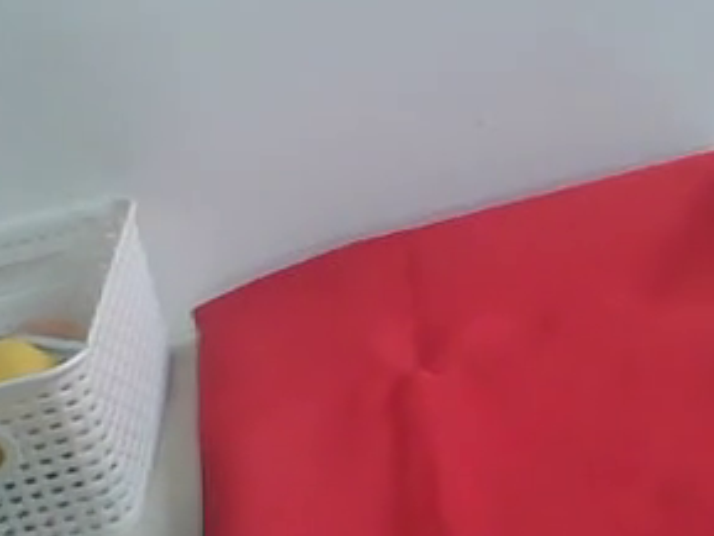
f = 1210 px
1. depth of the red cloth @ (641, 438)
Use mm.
I'd say 494 millimetres.
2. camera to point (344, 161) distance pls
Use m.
Roughly 0.695 metres.
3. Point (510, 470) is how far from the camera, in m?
0.495 metres, roughly.
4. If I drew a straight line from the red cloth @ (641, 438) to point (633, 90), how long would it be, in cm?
About 26.2 centimetres, straight-line.
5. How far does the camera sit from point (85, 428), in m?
Its depth is about 0.510 metres.
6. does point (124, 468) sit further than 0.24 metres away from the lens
Yes
